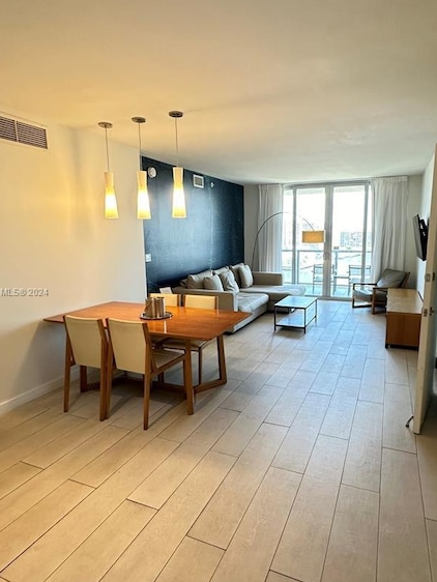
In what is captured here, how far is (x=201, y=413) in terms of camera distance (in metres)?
2.95

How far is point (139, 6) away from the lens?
1602mm

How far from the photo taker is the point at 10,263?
3.08 metres

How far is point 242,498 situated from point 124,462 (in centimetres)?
84

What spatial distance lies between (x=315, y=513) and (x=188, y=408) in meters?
1.33

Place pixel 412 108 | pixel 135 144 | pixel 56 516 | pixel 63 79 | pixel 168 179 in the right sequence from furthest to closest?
pixel 168 179
pixel 135 144
pixel 412 108
pixel 63 79
pixel 56 516

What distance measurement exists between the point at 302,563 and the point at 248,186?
284 inches

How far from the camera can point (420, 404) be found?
244 cm

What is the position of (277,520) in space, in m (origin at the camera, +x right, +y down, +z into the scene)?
(0.32, 1.21, 1.83)

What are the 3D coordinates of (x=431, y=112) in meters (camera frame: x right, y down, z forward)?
(1.85, -1.54, 2.93)

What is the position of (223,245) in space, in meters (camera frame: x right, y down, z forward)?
(0.13, -0.89, 7.00)

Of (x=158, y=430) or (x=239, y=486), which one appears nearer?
(x=239, y=486)

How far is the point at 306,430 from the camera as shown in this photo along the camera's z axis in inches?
104

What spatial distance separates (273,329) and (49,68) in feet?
13.7

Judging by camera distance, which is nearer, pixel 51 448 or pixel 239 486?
pixel 239 486

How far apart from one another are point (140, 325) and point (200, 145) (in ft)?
8.26

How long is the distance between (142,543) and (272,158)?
459 centimetres

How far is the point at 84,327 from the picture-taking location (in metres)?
3.00

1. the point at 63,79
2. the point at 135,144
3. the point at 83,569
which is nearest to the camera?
the point at 83,569

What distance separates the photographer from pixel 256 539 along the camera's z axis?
1.73m

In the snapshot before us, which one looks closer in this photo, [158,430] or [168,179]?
[158,430]

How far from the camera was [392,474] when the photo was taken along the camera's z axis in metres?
2.10

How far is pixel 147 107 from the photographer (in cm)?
291
